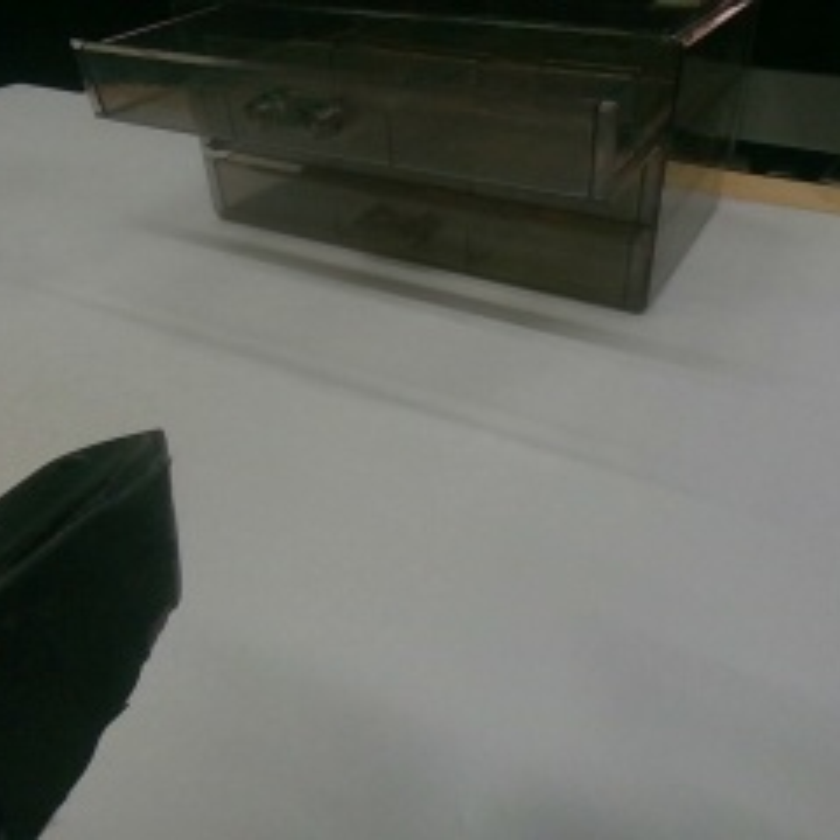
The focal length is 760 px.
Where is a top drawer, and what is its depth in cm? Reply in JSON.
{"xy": [523, 106], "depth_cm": 24.8}
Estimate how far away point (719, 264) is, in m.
0.353
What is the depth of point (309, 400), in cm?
27.4
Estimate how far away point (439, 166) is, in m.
0.271
